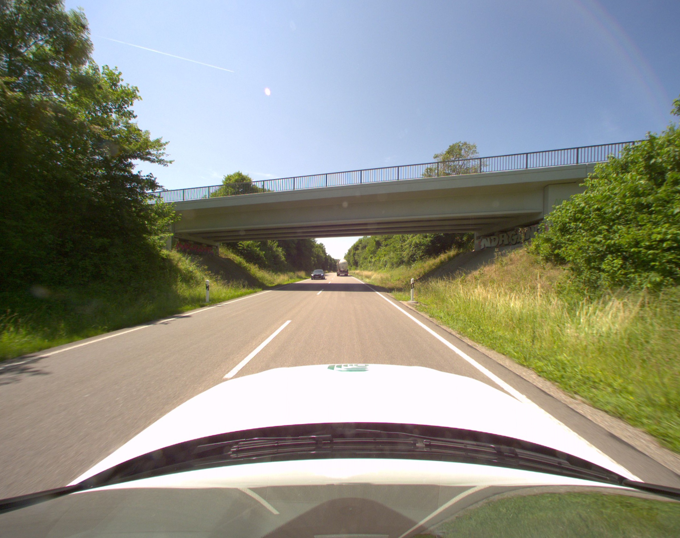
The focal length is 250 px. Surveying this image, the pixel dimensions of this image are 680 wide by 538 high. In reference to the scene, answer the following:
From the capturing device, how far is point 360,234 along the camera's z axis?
2537 centimetres

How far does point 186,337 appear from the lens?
5844 millimetres

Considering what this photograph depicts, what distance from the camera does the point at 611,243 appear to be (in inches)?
299

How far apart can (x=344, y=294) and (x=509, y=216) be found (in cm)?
1327

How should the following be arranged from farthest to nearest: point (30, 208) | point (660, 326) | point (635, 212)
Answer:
point (30, 208) > point (635, 212) > point (660, 326)

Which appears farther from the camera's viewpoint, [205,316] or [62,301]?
[62,301]

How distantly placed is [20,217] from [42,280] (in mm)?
2204

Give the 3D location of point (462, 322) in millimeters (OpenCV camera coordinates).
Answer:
(3213, 1463, 6919)

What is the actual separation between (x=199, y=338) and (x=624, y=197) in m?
13.1

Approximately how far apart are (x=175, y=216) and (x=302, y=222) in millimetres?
12201

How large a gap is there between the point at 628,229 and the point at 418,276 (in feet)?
62.4

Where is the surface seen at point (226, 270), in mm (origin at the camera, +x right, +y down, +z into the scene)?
(-11998, 295, 25838)

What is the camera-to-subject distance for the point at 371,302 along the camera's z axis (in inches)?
451

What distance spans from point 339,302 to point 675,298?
9.72 m

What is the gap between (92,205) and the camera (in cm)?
1131

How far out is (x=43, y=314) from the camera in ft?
27.5

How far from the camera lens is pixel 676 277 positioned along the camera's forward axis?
19.9 ft

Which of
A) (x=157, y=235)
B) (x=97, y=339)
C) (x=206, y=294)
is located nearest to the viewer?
(x=97, y=339)

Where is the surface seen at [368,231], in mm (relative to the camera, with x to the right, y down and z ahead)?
(2143, -3232, 22917)

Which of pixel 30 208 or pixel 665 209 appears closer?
pixel 665 209

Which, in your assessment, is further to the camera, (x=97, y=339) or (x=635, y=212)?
(x=635, y=212)

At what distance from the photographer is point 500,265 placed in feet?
46.3

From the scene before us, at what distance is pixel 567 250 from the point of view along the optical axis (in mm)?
8519
